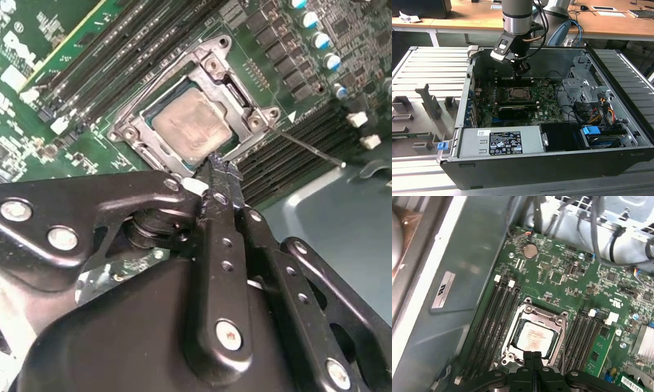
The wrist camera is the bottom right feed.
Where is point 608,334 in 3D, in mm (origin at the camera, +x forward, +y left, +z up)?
(205, -108, -51)

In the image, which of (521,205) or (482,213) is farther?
(521,205)

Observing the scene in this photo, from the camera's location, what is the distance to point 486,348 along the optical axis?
0.231m

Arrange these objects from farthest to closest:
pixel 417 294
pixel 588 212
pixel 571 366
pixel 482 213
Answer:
pixel 588 212 → pixel 571 366 → pixel 482 213 → pixel 417 294

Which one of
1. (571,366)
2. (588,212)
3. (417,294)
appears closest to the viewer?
(417,294)

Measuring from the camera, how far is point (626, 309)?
23.4 centimetres

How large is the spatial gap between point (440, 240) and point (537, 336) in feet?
0.570

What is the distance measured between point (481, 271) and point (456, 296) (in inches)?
2.18

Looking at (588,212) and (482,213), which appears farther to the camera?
(588,212)

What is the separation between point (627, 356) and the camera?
0.756 feet

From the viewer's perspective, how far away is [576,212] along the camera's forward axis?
0.254 meters

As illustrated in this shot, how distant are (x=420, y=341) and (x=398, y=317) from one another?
43mm

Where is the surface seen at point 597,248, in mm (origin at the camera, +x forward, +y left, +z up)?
(203, -92, 57)

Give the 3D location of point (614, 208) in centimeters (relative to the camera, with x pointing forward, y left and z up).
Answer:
(15.8, -8.8, 8.3)

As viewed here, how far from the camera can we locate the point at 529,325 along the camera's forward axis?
8.89 inches

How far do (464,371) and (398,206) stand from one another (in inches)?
10.93

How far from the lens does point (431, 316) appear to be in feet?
0.409

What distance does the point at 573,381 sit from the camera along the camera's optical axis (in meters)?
0.103

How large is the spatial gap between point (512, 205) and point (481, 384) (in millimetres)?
213

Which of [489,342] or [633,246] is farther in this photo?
[633,246]

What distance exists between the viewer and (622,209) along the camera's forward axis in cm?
15.8

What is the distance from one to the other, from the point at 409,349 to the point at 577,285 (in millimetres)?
207

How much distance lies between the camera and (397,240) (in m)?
0.249
